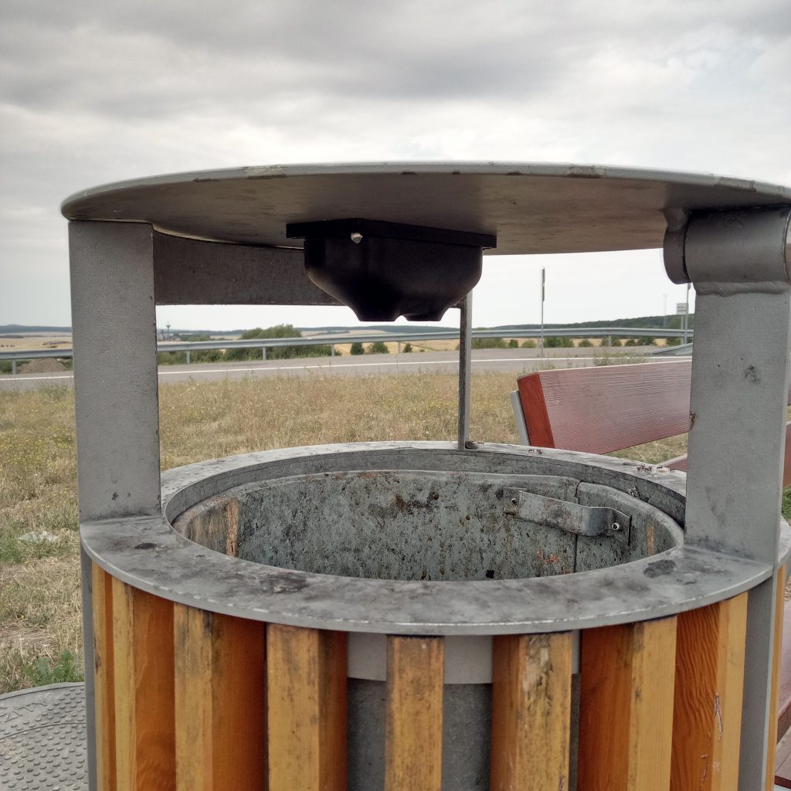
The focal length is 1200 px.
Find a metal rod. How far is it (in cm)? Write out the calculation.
Position in the image: (465, 368)
Edges: (462, 449), (470, 293)
Size in the image = √((470 - 462)² + (449 - 293)²) = 156 px
Physical size ≈ 14.1 cm
Distance from the camera = focal length · physical size / size in the image = 1200 · 14.1 / 156 = 108.5 cm
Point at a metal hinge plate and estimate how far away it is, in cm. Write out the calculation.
Position in the image: (568, 516)
Edges: (504, 498), (629, 530)
Size in the image = √((629 - 504)² + (530 - 498)²) = 129 px
Physical size ≈ 10.9 cm
Distance from the camera = focal length · physical size / size in the image = 1200 · 10.9 / 129 = 101.4 cm
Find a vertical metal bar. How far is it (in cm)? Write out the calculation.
Position in the image: (112, 385)
Edges: (93, 780), (112, 222)
Size in the image = √((112 - 93)² + (780 - 222)²) = 558 px
Physical size ≈ 40.4 cm
Distance from the camera = focal length · physical size / size in the image = 1200 · 40.4 / 558 = 86.9 cm
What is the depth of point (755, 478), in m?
0.81
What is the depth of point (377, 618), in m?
0.72
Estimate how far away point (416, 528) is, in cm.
108.4
